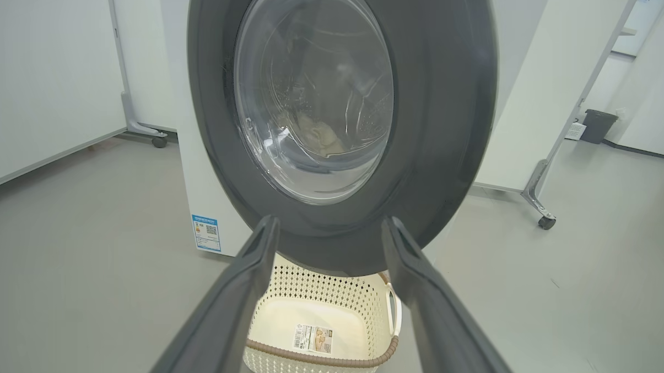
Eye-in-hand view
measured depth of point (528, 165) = 1.10 m
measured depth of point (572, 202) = 1.26 m
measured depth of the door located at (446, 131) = 0.23 m
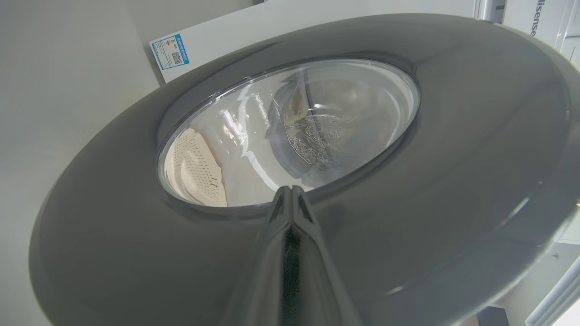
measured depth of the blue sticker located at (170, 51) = 0.56 m
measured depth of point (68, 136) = 0.39 m
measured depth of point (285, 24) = 0.41 m
